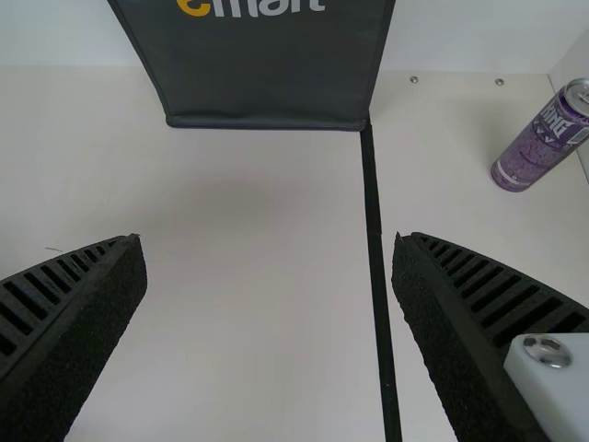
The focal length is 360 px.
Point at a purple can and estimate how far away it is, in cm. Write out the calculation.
Pixel: (559, 129)
Opposite edges: (532, 121), (568, 154)
Size in the image = √((568 - 532)² + (154 - 121)²) = 49 px
Physical size ≈ 5.5 cm
Depth = focal length · physical size / size in the image = 360 · 5.5 / 49 = 40.4 cm
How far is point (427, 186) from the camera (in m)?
0.503
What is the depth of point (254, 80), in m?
0.468
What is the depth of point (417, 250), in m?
0.102
